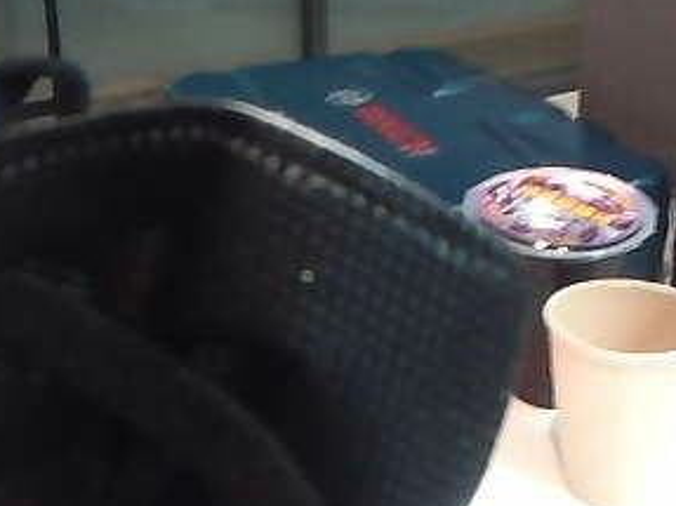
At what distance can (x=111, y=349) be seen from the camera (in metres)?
0.086

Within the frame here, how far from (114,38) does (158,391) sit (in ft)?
8.774

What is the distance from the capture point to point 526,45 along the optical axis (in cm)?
315.0

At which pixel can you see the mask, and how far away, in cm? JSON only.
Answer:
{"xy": [194, 349], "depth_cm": 9.0}

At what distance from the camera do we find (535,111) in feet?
2.658

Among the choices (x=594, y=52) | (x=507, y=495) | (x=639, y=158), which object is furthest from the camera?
(x=594, y=52)

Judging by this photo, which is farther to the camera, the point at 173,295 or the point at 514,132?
the point at 514,132

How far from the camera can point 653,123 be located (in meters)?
0.810

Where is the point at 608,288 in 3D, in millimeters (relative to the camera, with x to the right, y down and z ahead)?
(131, 16, 548)

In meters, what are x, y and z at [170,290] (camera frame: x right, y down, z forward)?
(-0.014, 0.003, 0.089)

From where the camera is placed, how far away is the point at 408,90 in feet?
2.827

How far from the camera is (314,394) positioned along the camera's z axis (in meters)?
0.089

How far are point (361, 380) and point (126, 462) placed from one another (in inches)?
0.83

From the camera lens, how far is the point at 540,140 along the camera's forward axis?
2.483 ft

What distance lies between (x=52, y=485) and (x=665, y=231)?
0.651 meters

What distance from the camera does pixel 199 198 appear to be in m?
0.087
